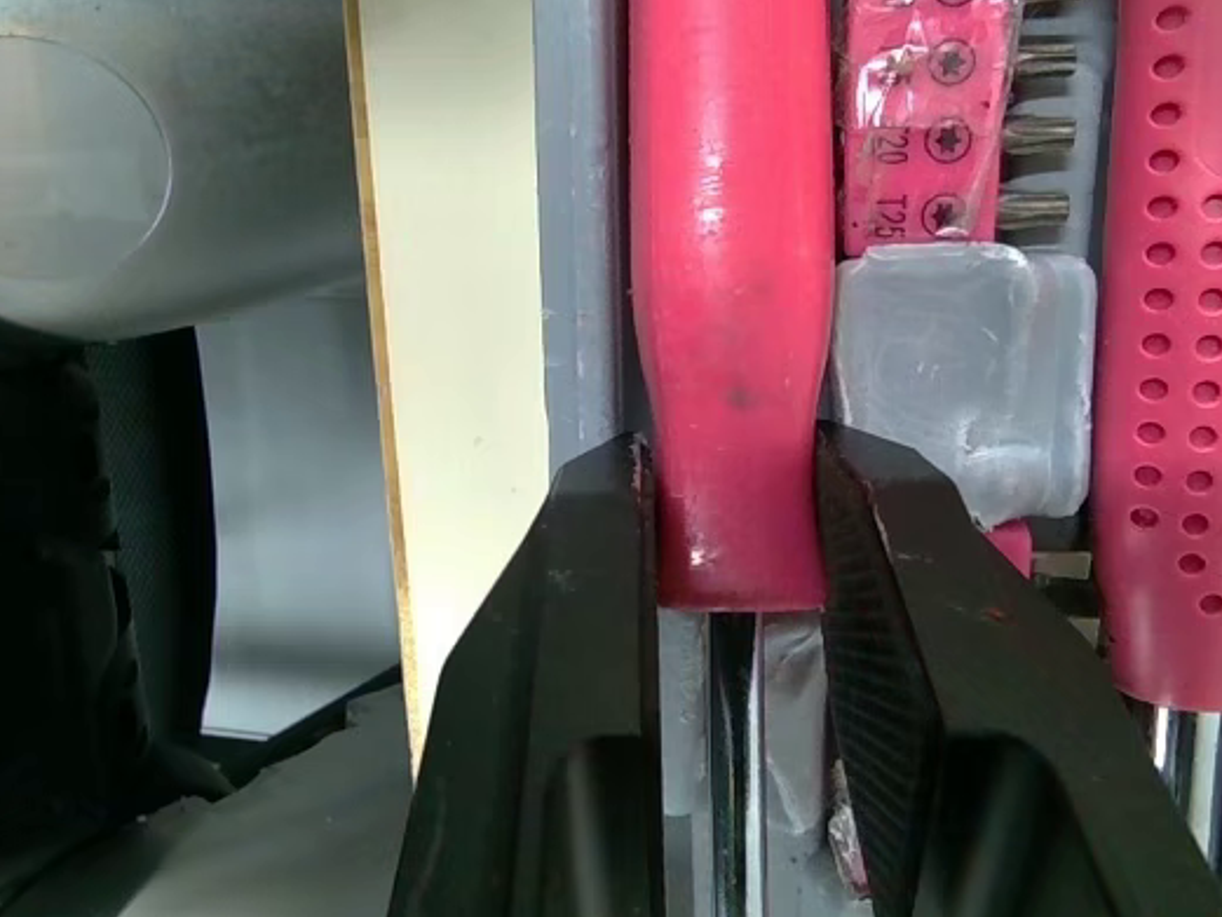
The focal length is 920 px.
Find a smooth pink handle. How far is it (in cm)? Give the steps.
Position in the image: (725, 170)
Endpoints: (629, 215), (833, 215)
Size in the image = 833 - 629 = 204 px
True size ≈ 2.1 cm
Depth = focal length · true size / size in the image = 920 · 2.1 / 204 = 9.5 cm
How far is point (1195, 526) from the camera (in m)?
0.099
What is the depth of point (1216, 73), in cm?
9.1
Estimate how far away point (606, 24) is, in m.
0.099
